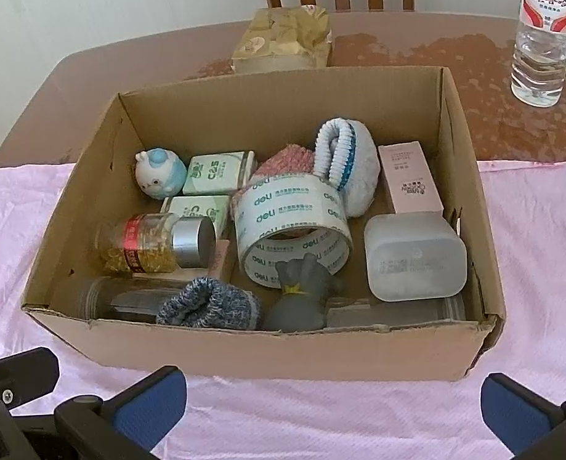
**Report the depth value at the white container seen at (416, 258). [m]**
Around 0.267 metres.

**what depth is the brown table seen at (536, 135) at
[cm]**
I'd say 41.5 centimetres.

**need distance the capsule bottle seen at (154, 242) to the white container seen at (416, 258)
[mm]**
Close to 182 millimetres.

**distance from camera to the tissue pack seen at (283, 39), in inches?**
I'd estimate 18.3 inches.

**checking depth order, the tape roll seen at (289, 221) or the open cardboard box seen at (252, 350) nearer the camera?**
The open cardboard box is the nearer one.

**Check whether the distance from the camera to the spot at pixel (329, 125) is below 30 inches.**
yes

